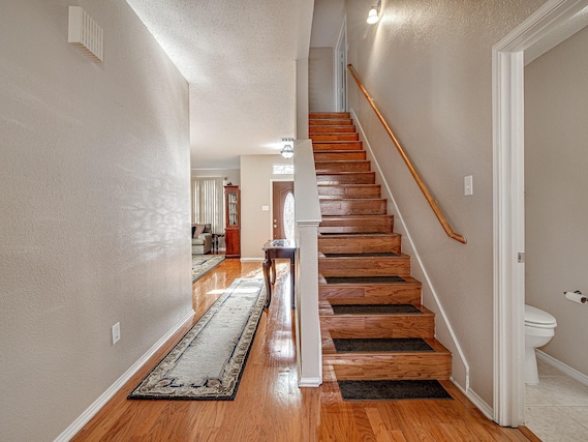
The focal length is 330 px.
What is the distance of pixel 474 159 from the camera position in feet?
5.99

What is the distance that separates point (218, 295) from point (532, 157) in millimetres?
3767

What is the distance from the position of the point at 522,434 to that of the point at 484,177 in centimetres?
127

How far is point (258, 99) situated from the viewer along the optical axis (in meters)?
4.17

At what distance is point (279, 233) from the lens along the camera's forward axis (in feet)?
26.3

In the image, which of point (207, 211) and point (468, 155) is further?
point (207, 211)

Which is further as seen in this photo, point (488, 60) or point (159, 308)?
point (159, 308)

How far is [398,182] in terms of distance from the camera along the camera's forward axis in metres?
3.05

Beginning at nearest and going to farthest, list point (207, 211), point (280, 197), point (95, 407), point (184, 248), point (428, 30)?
point (95, 407) → point (428, 30) → point (184, 248) → point (280, 197) → point (207, 211)

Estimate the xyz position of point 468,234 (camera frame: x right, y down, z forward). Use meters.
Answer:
(1.01, 0.08, 1.91)

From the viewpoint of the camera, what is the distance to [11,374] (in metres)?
1.26

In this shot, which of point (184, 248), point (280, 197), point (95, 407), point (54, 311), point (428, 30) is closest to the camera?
point (54, 311)

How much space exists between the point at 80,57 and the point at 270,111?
3118 millimetres

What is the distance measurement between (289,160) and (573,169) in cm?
607

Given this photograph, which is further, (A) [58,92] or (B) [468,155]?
(B) [468,155]

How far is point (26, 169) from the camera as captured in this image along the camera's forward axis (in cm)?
135

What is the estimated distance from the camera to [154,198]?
262 cm

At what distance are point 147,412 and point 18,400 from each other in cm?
68

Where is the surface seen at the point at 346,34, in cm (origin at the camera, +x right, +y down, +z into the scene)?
(93, -330, 580)

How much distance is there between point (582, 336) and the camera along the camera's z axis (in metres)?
2.15

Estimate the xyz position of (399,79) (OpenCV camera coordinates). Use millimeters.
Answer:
(979, -1317, 3050)

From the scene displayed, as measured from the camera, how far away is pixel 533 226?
2.55 metres

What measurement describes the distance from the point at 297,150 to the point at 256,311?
1985 millimetres
